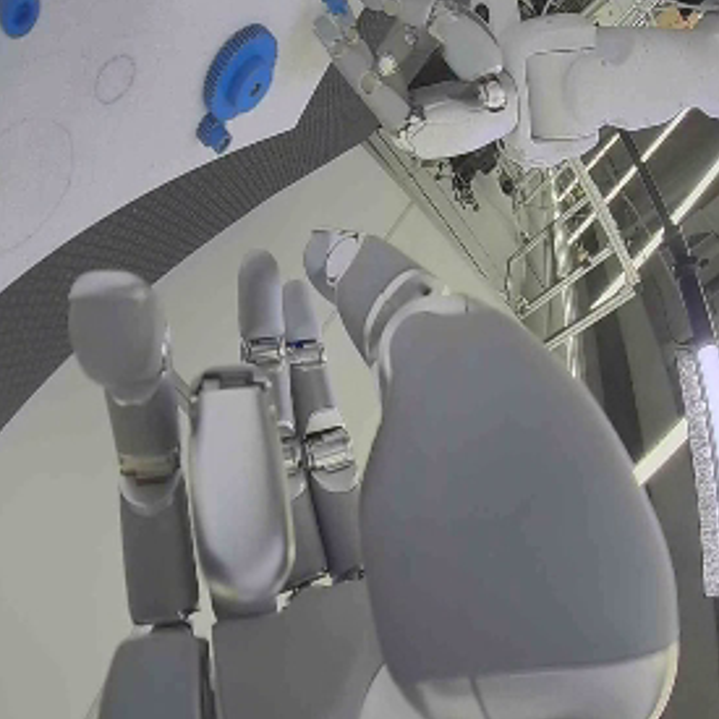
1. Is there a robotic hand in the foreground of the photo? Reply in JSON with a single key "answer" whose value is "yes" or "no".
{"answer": "yes"}
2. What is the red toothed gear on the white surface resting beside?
The toothed gear on the white surface is blue, not red, and it is beside a smaller blue toothed piece.
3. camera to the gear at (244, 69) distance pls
approx. 20.5 cm
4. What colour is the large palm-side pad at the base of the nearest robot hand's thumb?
Grey
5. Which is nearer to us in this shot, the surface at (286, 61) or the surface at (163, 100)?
the surface at (163, 100)
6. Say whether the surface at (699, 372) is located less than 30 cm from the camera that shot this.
no
